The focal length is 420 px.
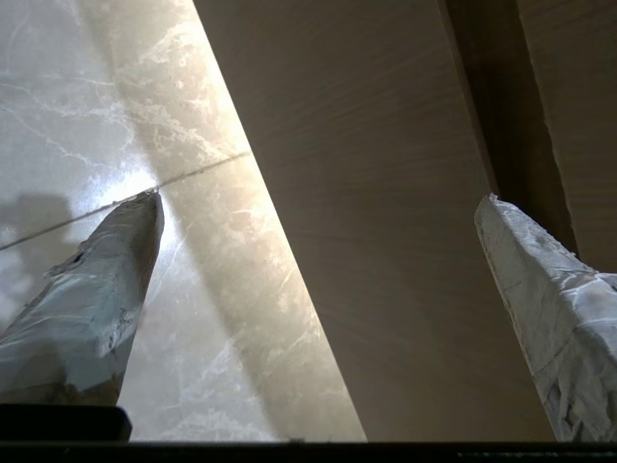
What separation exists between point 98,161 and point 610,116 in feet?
1.758

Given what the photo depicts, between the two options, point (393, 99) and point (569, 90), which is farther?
point (393, 99)

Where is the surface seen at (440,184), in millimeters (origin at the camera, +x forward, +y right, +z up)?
(212, 66, 24)

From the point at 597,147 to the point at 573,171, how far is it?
12 mm

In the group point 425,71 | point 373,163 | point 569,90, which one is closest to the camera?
point 569,90

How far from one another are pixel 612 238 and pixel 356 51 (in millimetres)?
146

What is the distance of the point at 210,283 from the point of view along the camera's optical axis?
0.594 metres

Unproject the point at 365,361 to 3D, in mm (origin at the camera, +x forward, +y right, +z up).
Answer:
(391, 52, -122)

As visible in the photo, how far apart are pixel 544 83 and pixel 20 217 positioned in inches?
21.60

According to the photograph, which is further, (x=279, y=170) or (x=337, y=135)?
(x=279, y=170)

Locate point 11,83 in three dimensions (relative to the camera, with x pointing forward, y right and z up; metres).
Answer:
(0.475, -0.358, 0.178)

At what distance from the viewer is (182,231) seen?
573 millimetres

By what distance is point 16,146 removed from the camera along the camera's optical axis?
480 millimetres

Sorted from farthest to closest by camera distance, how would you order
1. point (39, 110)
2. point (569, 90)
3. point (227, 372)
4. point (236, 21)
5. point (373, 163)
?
1. point (227, 372)
2. point (39, 110)
3. point (236, 21)
4. point (373, 163)
5. point (569, 90)

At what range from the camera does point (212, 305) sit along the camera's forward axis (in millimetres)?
597

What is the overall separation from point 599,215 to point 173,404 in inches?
22.50

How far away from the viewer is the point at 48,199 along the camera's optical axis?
1.629ft

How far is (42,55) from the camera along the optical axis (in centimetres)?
48.9

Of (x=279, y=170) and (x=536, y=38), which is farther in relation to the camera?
(x=279, y=170)

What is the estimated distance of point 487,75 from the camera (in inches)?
6.66

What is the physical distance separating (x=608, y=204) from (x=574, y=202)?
0.012 meters

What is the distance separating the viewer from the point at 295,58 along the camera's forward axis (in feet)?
0.897

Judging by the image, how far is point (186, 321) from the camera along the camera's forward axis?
0.580 m
